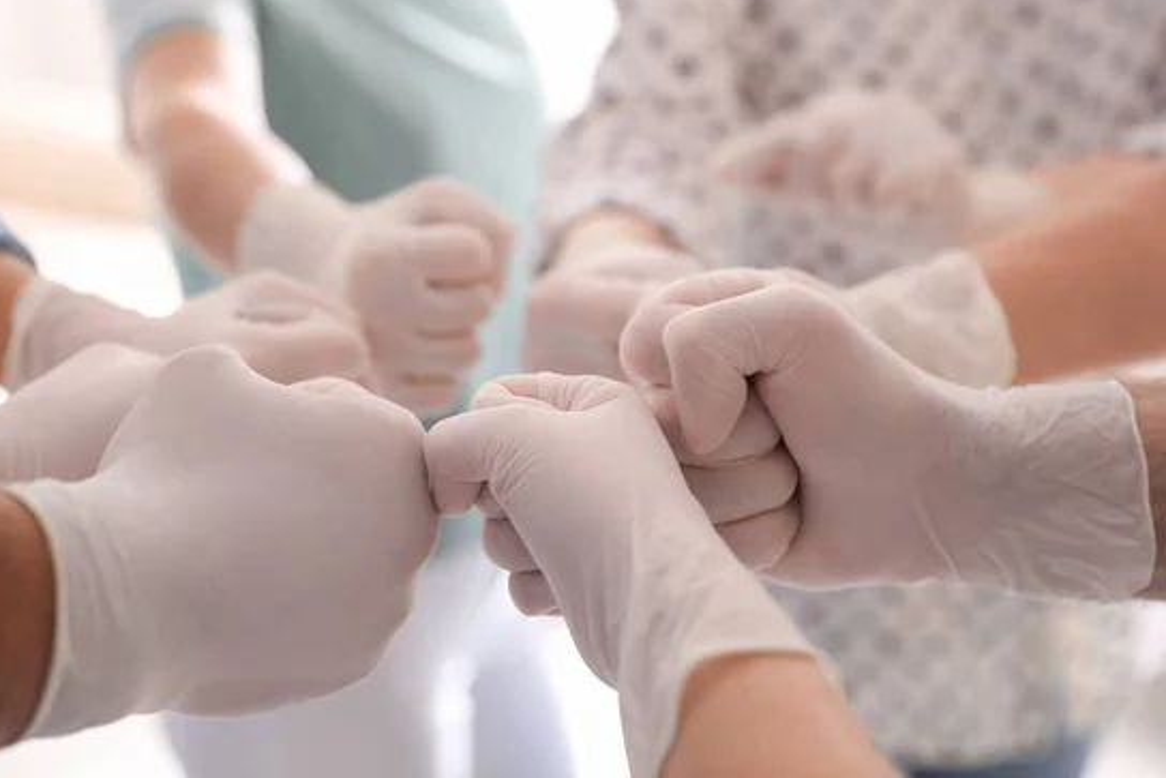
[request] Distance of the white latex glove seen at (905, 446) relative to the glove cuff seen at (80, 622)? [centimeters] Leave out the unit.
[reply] 29.5
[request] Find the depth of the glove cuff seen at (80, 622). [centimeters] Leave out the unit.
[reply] 57.3
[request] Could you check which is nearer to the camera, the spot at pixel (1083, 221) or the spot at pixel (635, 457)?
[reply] spot at pixel (635, 457)
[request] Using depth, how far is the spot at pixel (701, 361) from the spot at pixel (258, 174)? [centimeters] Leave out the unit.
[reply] 27.3
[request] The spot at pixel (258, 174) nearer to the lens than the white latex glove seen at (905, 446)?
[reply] No
